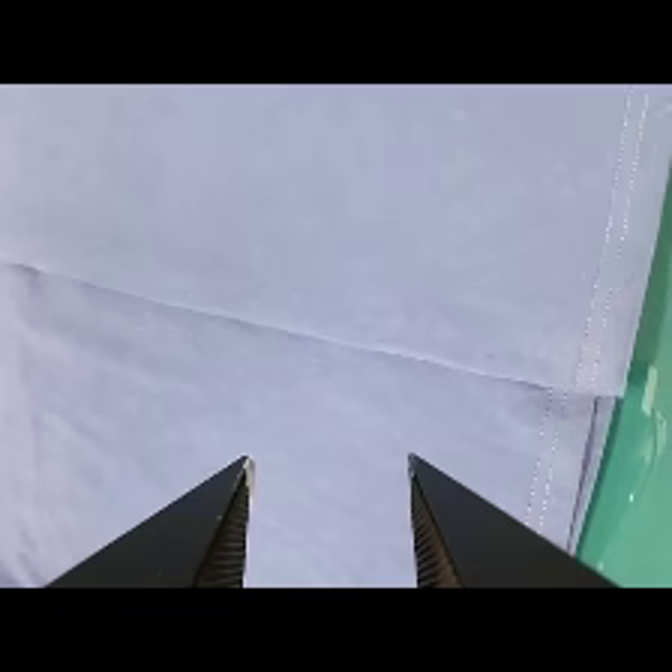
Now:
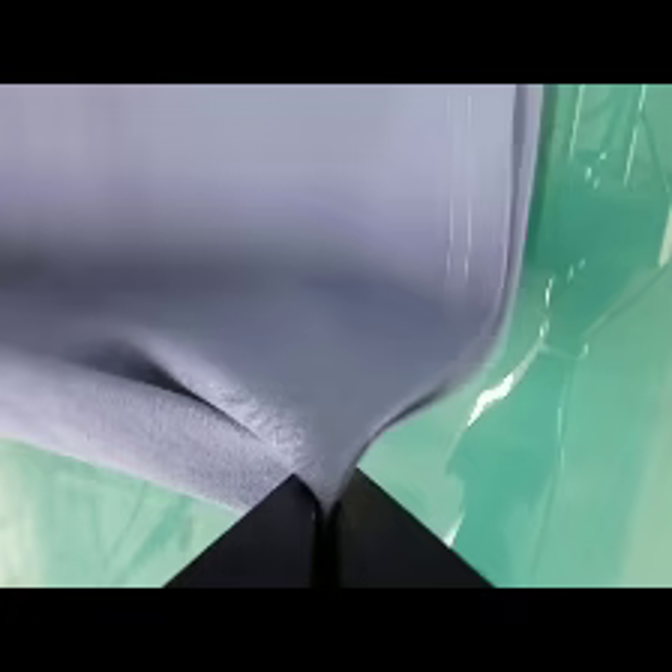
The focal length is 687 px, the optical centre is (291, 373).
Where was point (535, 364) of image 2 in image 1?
out of view
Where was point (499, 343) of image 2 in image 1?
out of view
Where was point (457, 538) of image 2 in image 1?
out of view
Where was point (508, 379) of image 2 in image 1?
out of view
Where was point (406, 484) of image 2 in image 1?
out of view
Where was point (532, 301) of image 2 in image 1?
out of view
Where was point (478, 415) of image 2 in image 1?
out of view
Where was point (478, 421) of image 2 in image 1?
out of view
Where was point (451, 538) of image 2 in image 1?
out of view
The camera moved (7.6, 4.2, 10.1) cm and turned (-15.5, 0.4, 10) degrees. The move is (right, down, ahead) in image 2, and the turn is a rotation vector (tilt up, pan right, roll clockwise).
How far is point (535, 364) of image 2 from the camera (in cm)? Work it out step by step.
Match in image 1: out of view, so can't triangulate
Estimated depth ≈ 27.9 cm
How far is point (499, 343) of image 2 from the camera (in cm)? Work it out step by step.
Match in image 1: out of view, so can't triangulate
Estimated depth ≈ 27.9 cm
